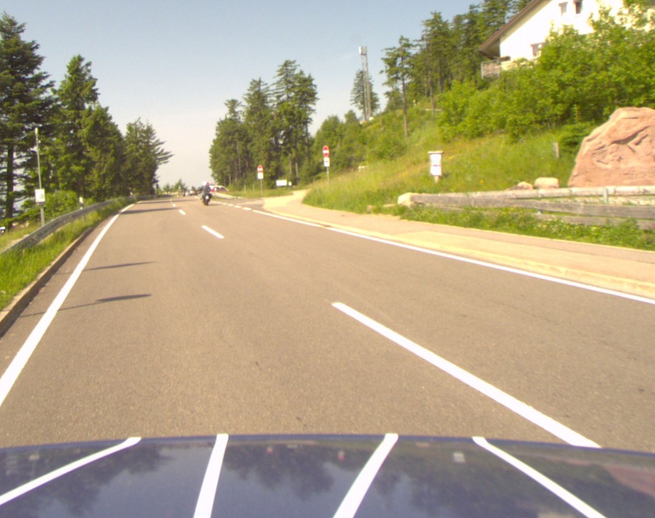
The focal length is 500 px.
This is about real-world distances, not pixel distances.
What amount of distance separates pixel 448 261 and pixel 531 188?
7.43 m

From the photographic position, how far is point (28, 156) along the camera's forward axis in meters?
23.2

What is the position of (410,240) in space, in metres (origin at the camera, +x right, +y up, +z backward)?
(1.80, 0.48, -12.63)

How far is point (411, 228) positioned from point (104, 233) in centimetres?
1031

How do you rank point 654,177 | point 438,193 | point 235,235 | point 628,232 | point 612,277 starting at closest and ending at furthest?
point 612,277
point 628,232
point 235,235
point 654,177
point 438,193

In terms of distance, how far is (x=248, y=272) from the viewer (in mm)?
9138

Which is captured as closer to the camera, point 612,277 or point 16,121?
point 612,277

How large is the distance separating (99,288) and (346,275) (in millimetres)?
4150

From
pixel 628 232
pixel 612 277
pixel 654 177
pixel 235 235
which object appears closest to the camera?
pixel 612 277

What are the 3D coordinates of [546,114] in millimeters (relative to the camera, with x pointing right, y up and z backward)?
(8889, 6206, -22844)

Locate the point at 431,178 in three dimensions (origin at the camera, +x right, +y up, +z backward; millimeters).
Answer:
(4092, 3457, -22040)

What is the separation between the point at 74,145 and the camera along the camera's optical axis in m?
42.1

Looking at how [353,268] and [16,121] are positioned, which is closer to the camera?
[353,268]

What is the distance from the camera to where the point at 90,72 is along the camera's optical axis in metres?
43.0

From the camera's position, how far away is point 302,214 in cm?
2117

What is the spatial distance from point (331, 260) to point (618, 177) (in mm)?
10048

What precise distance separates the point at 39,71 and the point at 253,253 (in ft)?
71.7

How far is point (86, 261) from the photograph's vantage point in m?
10.5

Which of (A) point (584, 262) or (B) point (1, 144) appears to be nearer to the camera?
(A) point (584, 262)

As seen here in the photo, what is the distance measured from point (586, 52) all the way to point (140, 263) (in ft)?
65.5

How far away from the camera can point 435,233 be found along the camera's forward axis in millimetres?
13466

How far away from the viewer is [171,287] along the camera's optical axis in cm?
793

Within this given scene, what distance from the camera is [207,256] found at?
11145 mm
